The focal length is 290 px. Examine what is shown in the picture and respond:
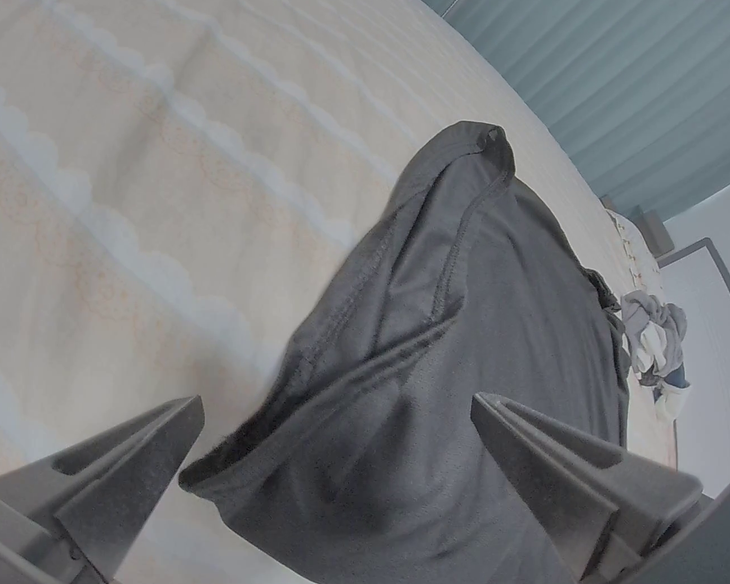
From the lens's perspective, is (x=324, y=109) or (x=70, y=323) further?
(x=324, y=109)

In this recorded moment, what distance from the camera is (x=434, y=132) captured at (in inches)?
10.46

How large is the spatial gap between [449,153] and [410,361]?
0.199 meters

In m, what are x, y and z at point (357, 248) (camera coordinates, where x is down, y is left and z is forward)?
(-0.022, 0.003, 0.149)

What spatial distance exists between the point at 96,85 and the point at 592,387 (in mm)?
508

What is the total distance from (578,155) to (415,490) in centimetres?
182.0

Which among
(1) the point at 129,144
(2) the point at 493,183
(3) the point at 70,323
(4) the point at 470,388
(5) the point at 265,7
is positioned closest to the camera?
(3) the point at 70,323

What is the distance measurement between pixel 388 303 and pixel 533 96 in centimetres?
164.2

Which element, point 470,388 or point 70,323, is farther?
point 470,388

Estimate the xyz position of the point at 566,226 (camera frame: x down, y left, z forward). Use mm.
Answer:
(-107, -365, 463)

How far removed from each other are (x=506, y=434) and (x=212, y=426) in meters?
0.094

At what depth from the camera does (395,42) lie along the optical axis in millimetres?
334

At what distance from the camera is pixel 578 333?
0.312 meters

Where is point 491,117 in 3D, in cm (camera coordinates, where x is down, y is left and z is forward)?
(-30.1, -23.1, 44.3)

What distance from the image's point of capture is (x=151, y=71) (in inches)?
4.22

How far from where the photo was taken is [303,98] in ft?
0.565

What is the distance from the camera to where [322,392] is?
11.3 cm

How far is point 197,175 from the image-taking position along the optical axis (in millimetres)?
114

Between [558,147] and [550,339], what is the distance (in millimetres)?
1088

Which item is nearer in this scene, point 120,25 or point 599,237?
point 120,25

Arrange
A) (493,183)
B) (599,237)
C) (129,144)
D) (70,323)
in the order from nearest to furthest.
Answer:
1. (70,323)
2. (129,144)
3. (493,183)
4. (599,237)

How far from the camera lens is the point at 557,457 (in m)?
0.060

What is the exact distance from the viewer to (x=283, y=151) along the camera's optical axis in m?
0.149
